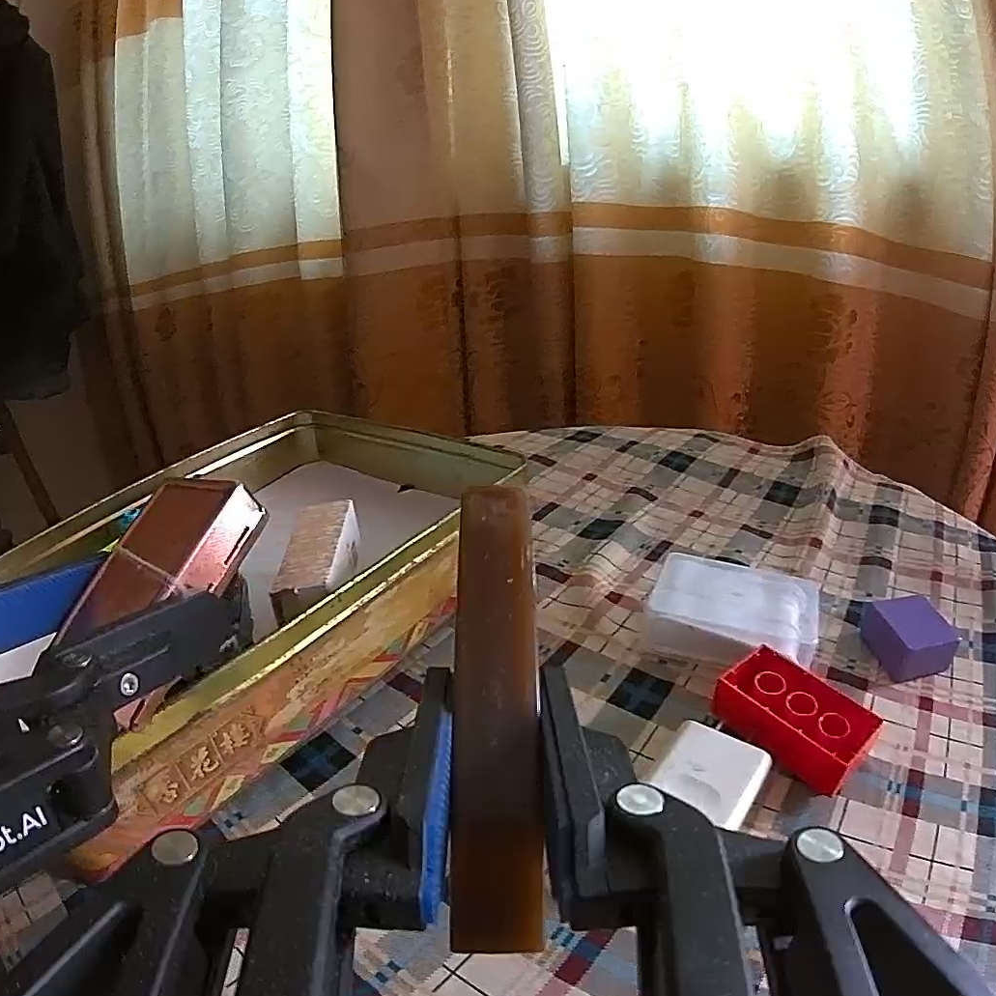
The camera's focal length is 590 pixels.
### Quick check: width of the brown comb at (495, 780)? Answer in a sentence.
For the brown comb at (495, 780), the width is 0.016 metres.

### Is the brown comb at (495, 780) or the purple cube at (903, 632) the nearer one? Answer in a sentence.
Of the brown comb at (495, 780) and the purple cube at (903, 632), nearest the camera position is the brown comb.

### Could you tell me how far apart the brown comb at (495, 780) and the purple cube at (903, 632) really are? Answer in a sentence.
Between the brown comb at (495, 780) and the purple cube at (903, 632), the distance is 0.223 metres.

